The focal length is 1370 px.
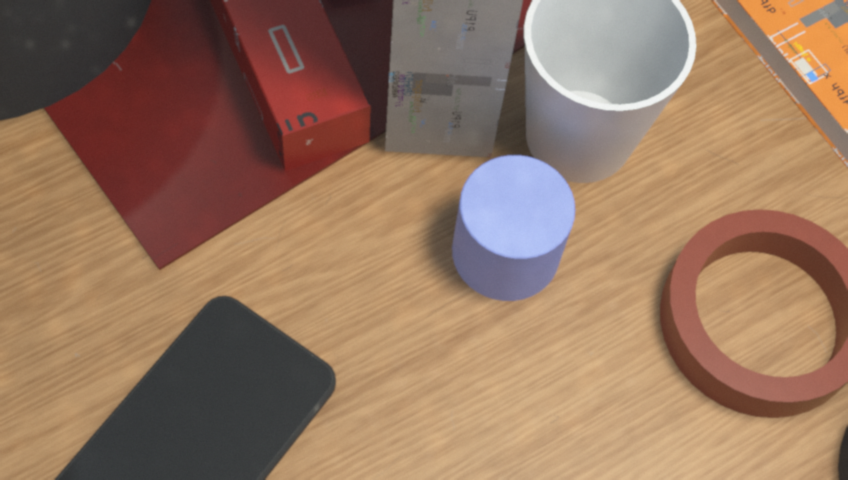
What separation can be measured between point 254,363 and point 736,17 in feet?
1.074

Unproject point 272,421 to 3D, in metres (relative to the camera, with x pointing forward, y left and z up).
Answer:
(0.640, 0.071, -0.085)

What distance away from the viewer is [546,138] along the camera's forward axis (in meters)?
0.681

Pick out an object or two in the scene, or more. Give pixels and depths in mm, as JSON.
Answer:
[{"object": "cup", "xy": [604, 71], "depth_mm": 715}, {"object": "cylinder", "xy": [512, 227], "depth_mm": 642}]

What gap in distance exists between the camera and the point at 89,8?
67.2 cm

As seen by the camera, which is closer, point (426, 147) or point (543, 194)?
point (543, 194)

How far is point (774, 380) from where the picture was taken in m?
0.646

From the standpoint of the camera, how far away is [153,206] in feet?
2.267

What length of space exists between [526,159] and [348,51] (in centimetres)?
13.5

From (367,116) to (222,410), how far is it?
0.163 m

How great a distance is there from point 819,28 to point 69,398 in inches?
17.05

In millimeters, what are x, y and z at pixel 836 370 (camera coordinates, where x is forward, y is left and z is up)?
(649, -195, -62)

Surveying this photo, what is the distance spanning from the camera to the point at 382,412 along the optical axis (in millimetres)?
654

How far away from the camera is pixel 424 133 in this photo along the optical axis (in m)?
0.693

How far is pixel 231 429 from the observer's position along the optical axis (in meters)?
0.638

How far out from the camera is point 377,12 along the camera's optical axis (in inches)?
29.46

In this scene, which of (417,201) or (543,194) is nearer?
(543,194)
